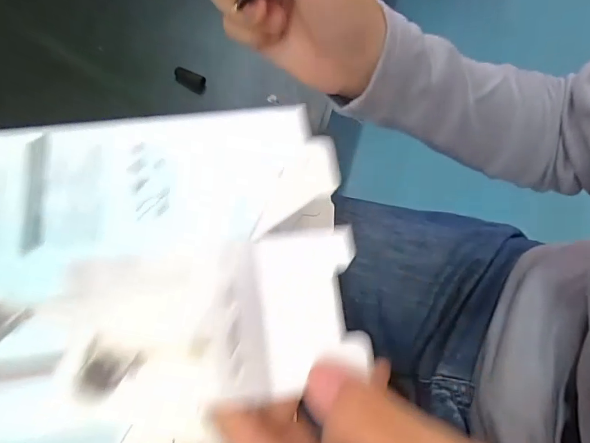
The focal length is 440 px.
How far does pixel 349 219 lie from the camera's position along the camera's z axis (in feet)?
1.51

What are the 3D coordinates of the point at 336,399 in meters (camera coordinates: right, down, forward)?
(0.014, 0.061, 0.151)

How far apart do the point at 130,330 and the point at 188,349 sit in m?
0.02

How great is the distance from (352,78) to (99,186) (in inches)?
5.79

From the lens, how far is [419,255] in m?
0.44

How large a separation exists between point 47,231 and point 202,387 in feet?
0.27

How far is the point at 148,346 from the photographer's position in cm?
15.5

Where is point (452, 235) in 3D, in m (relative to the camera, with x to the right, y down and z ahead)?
(0.162, 0.015, 0.458)

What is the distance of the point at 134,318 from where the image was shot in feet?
0.52

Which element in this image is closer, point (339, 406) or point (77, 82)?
point (339, 406)

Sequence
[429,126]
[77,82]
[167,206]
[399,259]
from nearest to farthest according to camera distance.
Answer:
[167,206], [429,126], [77,82], [399,259]

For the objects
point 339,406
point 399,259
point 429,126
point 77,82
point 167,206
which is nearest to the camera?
point 339,406

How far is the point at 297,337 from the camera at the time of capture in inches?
6.43

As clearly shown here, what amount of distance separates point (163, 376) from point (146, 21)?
1.012 ft

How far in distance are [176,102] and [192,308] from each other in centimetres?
24.1

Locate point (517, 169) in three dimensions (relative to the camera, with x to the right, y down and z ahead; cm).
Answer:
(16.4, -3.8, 32.6)

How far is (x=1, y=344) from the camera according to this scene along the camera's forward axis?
152 mm

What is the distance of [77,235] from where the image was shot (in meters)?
0.17

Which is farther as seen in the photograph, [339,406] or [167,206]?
[167,206]

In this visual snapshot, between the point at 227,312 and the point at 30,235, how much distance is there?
7.9cm

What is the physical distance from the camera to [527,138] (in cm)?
31.3

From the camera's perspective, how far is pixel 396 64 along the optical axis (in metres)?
0.24

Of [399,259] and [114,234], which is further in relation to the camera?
[399,259]
